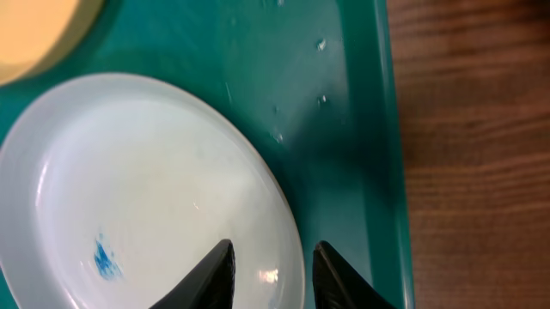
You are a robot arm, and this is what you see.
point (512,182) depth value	5 in
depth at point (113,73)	5 in
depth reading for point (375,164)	5 in
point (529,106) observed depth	4 in
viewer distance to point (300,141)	5 in
